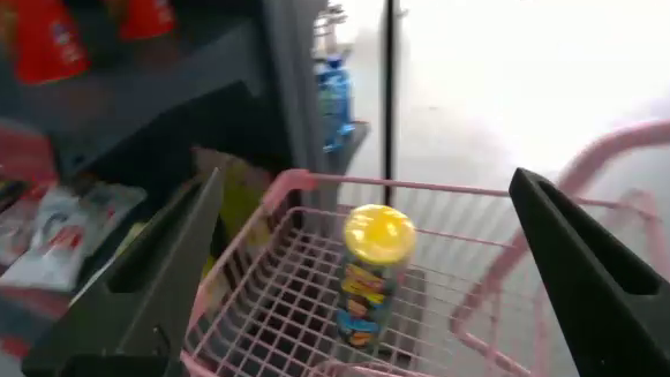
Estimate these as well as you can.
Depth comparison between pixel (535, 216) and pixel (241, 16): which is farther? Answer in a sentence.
Of pixel (535, 216) and pixel (241, 16), the one farther from the camera is pixel (241, 16).
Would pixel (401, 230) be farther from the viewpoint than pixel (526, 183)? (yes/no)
Yes
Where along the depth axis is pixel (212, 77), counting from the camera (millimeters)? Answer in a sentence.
The camera is separated from pixel (212, 77) by 430mm.
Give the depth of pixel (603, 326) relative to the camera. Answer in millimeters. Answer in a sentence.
The estimated depth of pixel (603, 326) from the camera is 81mm.
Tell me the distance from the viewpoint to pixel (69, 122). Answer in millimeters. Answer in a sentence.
The camera depth at pixel (69, 122) is 293mm.
